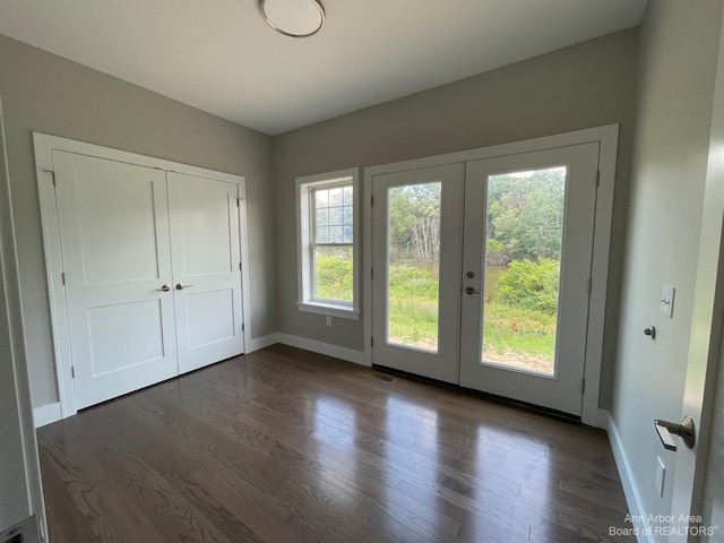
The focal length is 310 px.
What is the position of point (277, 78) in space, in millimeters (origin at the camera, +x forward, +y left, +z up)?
(2525, 685, 1568)

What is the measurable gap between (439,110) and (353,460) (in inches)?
108

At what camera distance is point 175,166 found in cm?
290

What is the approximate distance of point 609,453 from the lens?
193 centimetres

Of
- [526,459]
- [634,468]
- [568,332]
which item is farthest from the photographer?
[568,332]

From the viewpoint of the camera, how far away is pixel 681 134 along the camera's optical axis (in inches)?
48.3

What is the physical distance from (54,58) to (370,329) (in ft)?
10.7

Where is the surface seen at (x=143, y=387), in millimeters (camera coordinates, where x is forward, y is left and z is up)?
(2787, 1964, -1040)

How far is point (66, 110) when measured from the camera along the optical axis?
7.47 ft

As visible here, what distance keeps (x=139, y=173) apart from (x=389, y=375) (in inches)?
114

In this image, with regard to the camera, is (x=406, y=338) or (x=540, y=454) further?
(x=406, y=338)

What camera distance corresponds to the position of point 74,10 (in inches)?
71.1

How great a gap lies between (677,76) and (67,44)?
3.47 meters

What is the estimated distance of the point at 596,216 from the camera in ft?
6.86

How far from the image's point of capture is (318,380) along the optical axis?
2.94 metres

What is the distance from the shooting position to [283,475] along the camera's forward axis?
1755 millimetres

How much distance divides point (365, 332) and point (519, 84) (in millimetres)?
2502

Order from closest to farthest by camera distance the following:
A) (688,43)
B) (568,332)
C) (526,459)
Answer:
(688,43)
(526,459)
(568,332)

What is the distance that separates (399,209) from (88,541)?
284cm

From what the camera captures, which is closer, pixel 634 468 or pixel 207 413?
pixel 634 468

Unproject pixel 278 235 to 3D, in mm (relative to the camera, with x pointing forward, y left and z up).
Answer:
(3896, 1043, 447)

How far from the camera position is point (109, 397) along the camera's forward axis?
2.58 m

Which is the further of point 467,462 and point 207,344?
point 207,344
